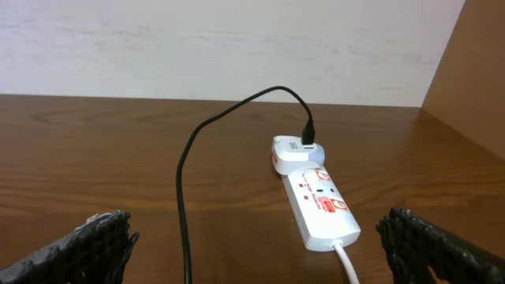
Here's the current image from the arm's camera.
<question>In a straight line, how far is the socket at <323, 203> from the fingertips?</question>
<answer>229 millimetres</answer>
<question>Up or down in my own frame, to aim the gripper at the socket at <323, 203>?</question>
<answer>down</answer>
